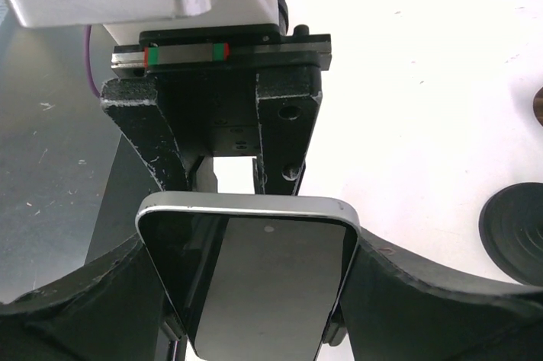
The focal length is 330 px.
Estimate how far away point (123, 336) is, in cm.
9.3
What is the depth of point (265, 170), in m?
0.144
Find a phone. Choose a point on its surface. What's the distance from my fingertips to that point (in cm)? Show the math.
Where the fingertips would meet: pixel (249, 220), depth ≈ 14.9 cm
Phone: pixel (252, 252), depth ≈ 11.4 cm
Forward = object depth - fingertip depth = 11.4 - 14.9 = -3.5 cm
Right of the fingertips ≈ 0.2 cm
Down from the fingertips ≈ 0.7 cm
Straight-line distance = √(forward² + right² + down²) = √((-3.5)² + 0.2² + 0.7²) = 3.6 cm
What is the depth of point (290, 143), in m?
0.132
